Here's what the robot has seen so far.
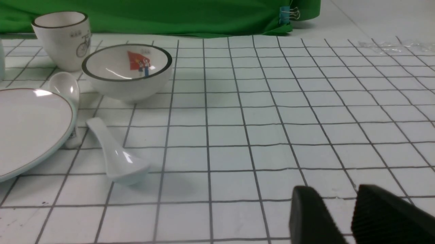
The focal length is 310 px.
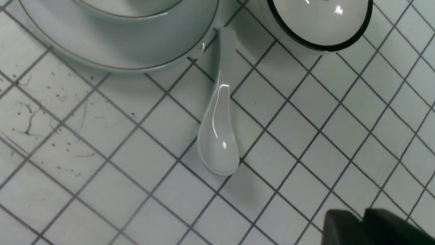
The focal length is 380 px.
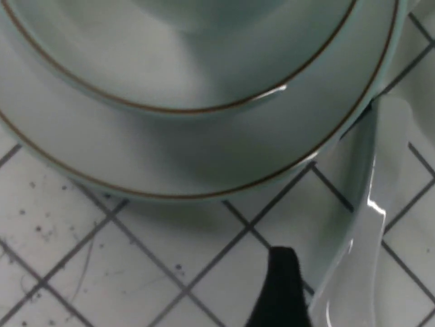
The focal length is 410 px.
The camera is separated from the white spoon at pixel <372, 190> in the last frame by 193 millimeters.
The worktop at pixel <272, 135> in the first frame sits 364 millimeters from the camera.
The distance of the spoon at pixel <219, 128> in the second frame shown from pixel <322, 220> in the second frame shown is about 153 millimeters.
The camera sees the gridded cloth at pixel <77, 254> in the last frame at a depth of 184 millimeters.
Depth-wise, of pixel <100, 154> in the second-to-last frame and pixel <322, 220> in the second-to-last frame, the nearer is pixel <100, 154> in the second-to-last frame.
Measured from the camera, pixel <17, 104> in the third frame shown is 167 millimeters away.
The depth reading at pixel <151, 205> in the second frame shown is 336 millimeters.
